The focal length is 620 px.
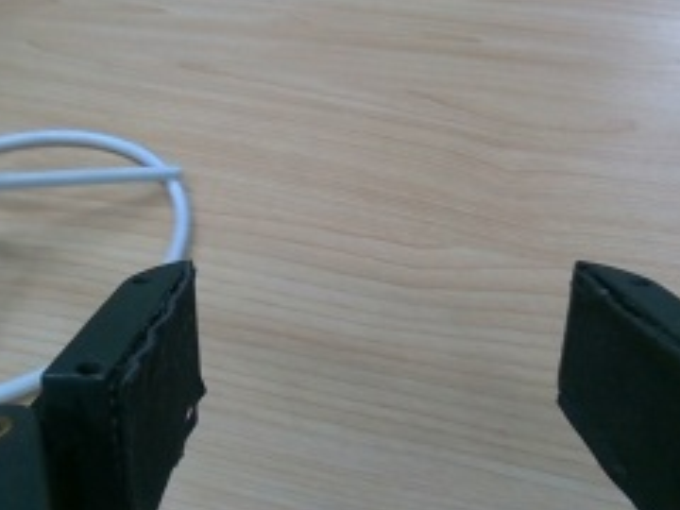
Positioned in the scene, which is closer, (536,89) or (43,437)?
(43,437)

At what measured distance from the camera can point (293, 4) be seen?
35.1 centimetres

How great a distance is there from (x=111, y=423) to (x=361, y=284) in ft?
0.456

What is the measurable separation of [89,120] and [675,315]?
0.839 feet

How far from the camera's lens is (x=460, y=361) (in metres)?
0.180

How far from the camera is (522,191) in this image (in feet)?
0.763

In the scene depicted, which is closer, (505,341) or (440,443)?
(440,443)

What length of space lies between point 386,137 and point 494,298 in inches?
3.68

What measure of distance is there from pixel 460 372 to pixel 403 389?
1.7cm

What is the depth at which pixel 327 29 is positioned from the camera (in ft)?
1.075

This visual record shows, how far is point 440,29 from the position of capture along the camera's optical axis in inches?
12.78

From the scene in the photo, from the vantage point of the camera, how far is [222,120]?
0.270 m

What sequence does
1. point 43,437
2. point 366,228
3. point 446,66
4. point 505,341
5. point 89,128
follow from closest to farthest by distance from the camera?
point 43,437, point 505,341, point 366,228, point 89,128, point 446,66

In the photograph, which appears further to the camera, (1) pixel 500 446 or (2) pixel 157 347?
(1) pixel 500 446

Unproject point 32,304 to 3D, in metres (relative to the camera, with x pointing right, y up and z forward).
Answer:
(-0.100, -0.016, 0.198)

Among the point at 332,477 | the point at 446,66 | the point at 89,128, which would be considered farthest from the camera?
the point at 446,66

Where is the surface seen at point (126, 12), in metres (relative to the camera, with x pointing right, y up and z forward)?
(-0.122, 0.138, 0.349)

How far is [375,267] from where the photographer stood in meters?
0.206

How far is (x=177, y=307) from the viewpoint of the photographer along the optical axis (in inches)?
3.48

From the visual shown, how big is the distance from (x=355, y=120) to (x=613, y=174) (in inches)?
4.17

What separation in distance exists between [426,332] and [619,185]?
0.104 m

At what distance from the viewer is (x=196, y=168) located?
246mm

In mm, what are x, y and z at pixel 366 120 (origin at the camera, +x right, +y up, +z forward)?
(12, 58, 268)
